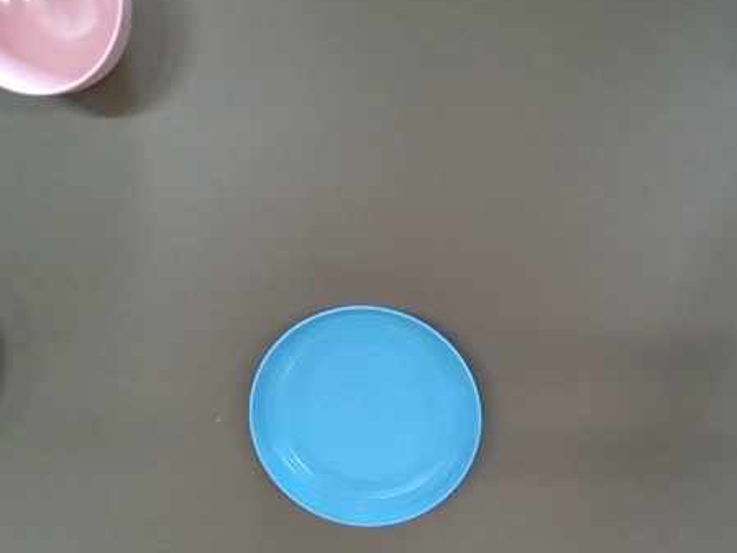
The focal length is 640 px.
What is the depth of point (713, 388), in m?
0.553
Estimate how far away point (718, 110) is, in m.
0.498
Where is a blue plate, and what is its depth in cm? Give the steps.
Location: (365, 414)
Edge pixels: (248, 415), (481, 415)
Size in the image = 481 - 248 = 233 px
Real size: about 20.2 cm
Distance = focal length * real size / size in the image = 640 * 20.2 / 233 = 55.5 cm
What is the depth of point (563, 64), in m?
0.493
